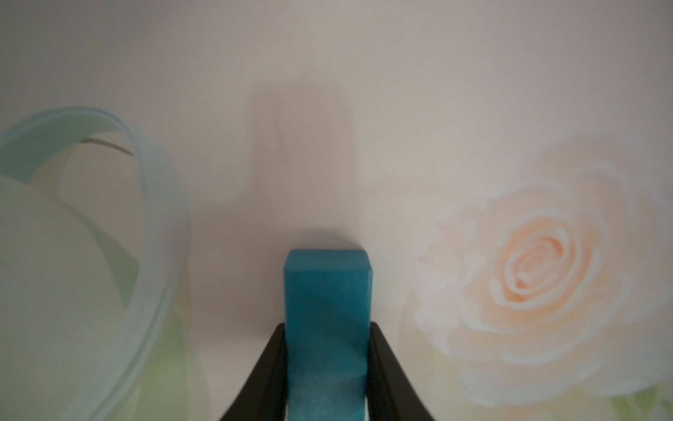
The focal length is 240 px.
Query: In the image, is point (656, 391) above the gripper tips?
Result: No.
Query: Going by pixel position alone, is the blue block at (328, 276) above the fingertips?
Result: Yes.
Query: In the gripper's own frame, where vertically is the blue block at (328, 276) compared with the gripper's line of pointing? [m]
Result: Up: 0.034 m.
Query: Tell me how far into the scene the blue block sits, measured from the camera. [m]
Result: 0.076 m.
